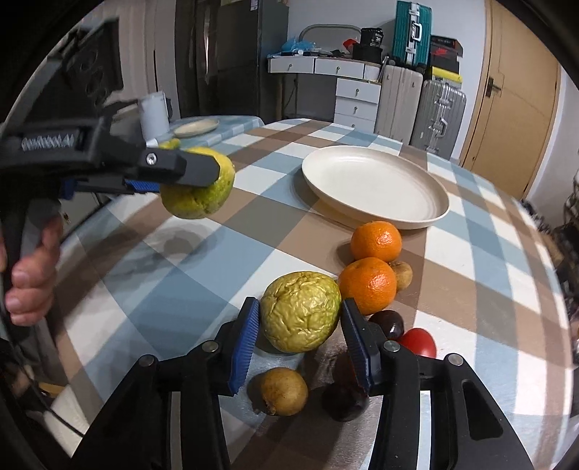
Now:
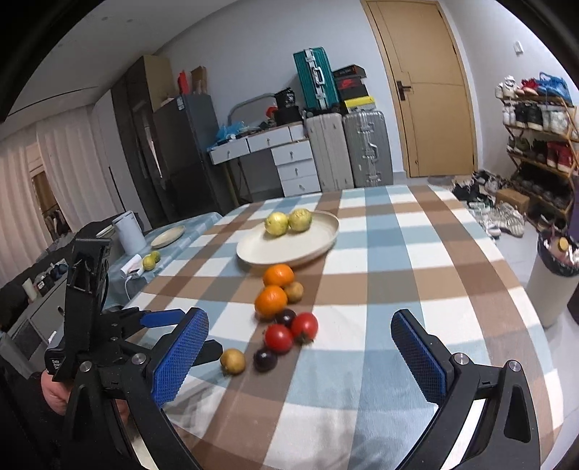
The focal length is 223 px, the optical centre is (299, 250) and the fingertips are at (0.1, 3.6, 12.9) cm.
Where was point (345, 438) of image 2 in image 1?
out of view
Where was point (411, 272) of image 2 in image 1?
[513, 304]
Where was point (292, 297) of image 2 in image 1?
[396, 286]
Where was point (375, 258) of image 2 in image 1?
[479, 264]
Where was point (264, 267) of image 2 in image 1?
[343, 210]
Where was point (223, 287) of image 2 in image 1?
[268, 217]
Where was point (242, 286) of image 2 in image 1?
[302, 228]
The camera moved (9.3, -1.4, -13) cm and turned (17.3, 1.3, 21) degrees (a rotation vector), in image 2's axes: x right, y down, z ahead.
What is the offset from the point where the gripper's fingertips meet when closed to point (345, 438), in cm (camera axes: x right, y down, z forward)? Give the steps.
Match in image 1: out of view, so can't triangulate
Depth ≈ 12.6 cm
Right of the camera ≈ 3.7 cm
Down from the camera ≈ 15.0 cm
From the fingertips = (right, down, depth) - fingertips = (3.7, 15.0, 12.6) - (0.1, 3.6, 12.9) = (3.6, 11.4, -0.3) cm
Would the fingertips close on that exact spot? no
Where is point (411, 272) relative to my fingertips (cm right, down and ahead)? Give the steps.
Match in image 1: (513, 304)
Lens distortion: too large to triangulate
Depth ≈ 27.8 cm
Right of the camera ≈ 15.5 cm
Down from the camera ≈ 3.0 cm
From the fingertips = (right, down, depth) - fingertips = (15.5, 3.0, 27.8) - (0.1, 3.6, 12.9) = (15.4, -0.6, 14.9) cm
Would the fingertips close on that exact spot? no
